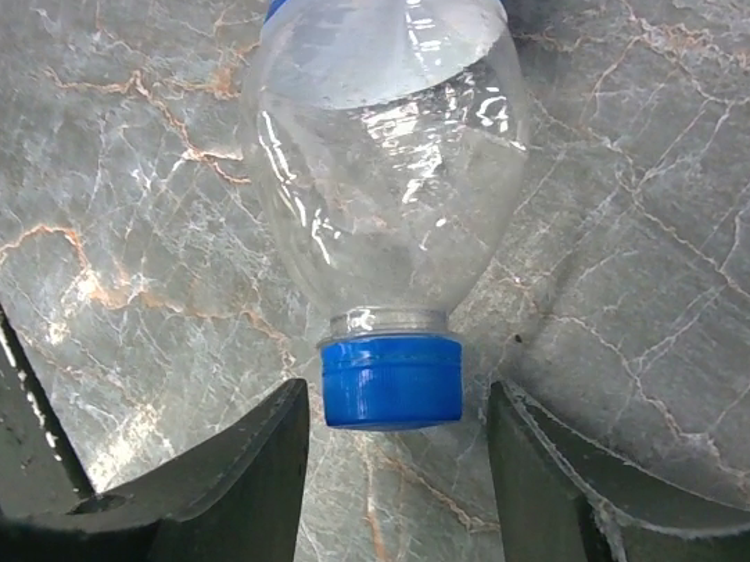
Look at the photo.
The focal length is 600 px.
the bottle at [384, 129] fingertip range ... 6 cm
jaw tip to the blue cap at [388, 375] distance ... 4 cm
